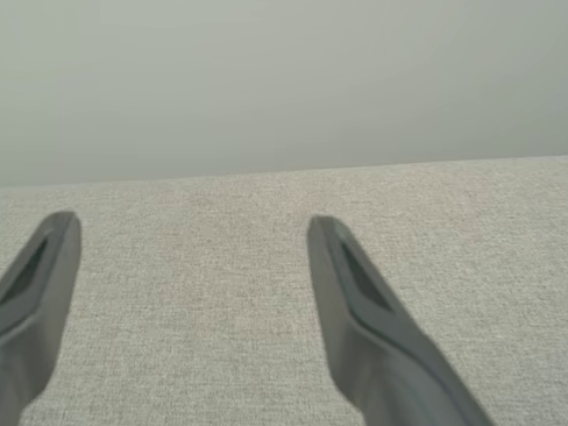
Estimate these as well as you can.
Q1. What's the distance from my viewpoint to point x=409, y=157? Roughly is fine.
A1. 73 centimetres

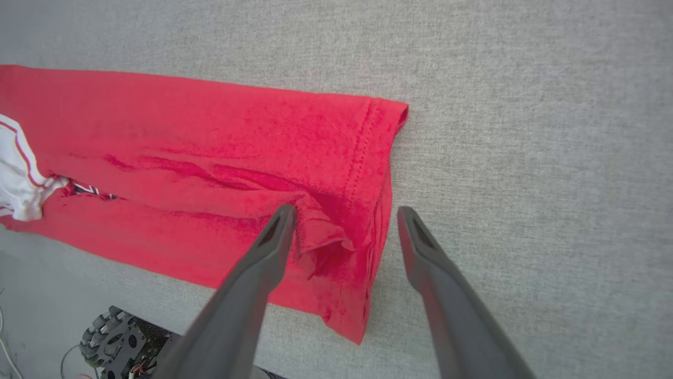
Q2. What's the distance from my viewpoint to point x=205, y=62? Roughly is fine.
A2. 18 centimetres

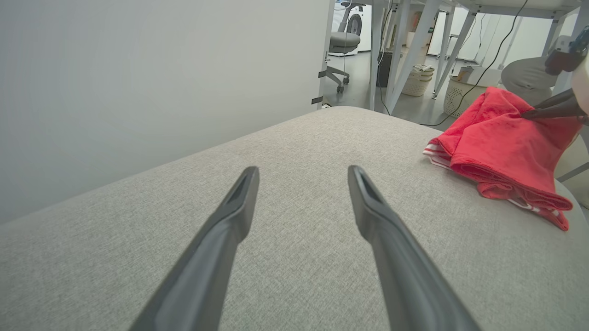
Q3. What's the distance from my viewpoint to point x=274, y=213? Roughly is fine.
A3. 23 centimetres

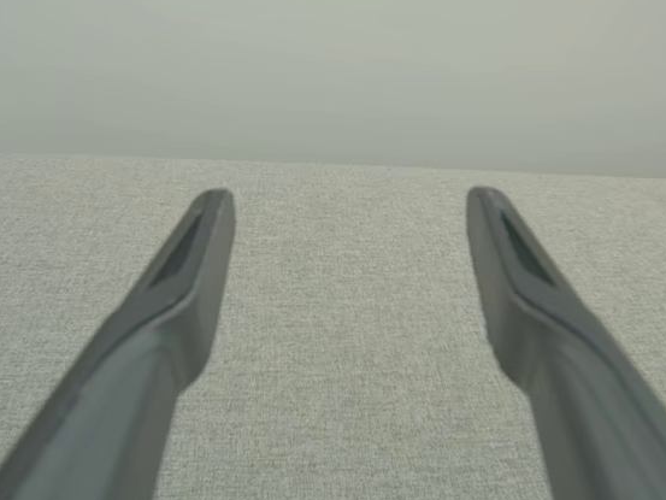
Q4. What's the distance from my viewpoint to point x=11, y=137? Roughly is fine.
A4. 70 centimetres

